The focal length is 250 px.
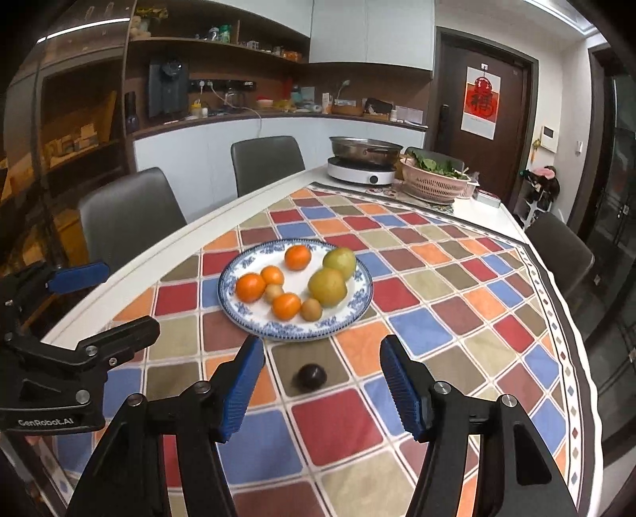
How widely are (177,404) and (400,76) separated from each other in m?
2.339

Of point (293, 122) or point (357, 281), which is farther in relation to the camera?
point (293, 122)

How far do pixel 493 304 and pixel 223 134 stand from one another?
1.264m

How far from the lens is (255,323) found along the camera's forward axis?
273 mm

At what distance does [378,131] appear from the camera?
1.654 metres

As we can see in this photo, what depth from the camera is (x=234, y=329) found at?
0.913 ft

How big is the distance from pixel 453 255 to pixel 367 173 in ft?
1.340

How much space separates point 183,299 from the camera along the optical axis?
1.018 feet

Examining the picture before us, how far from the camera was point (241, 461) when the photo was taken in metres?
0.157

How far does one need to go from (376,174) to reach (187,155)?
808 mm

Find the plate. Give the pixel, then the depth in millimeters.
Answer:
(254,322), 275 millimeters

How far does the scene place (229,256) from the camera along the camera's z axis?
1.319ft

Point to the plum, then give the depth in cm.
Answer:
(312, 376), 21.4 cm

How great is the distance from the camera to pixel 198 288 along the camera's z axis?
13.10 inches

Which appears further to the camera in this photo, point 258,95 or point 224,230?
point 258,95

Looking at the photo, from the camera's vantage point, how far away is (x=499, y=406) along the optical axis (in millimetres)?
60

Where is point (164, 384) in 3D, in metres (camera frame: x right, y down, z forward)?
(-0.169, 0.118, 0.204)

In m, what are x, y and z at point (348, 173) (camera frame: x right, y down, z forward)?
(0.085, -0.324, 0.744)

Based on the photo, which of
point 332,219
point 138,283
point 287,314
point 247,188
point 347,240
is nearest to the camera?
point 287,314
